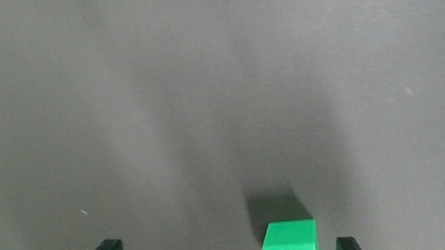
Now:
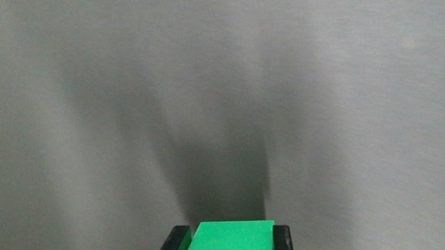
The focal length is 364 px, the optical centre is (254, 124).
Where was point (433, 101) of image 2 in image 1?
[428, 129]
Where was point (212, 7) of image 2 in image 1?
[269, 90]
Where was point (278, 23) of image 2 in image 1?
[315, 95]
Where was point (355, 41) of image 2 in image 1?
[368, 98]
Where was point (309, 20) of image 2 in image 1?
[335, 89]
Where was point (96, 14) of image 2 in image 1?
[194, 106]
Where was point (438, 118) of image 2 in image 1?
[434, 140]
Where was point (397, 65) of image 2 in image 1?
[399, 109]
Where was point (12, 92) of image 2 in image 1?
[145, 163]
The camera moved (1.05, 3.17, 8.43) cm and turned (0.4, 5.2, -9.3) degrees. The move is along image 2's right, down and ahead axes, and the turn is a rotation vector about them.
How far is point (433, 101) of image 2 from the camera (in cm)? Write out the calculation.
Match in image 1: (428, 129)
Lens distortion: small
Without the rotation = (428, 129) rotated by (-0.4, -5.2, 9.3) degrees = (386, 156)
Shift in y = 156 - 101 = 55 px
Pixels from centre = 156 - 124 = 32 px
Depth = (focal length · move down - pixels from centre · move ahead) / shift = (364 · 3.17 - 32 · 8.43) / 55 = (1153.88 - 269.76) / 55 = 884.12 / 55 = 16.1 cm
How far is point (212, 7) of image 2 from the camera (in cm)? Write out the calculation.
Match in image 1: (269, 90)
Lens distortion: small
Without the rotation = (269, 90) rotated by (-0.4, -5.2, 9.3) degrees = (241, 93)
Shift in y = 93 - 7 = 86 px
Pixels from centre = 93 - 124 = -31 px
Depth = (focal length · move down - pixels from centre · move ahead) / shift = (364 · 3.17 - (-31) · 8.43) / 86 = (1153.88 - (-261.33)) / 86 = 1415.21 / 86 = 16.5 cm
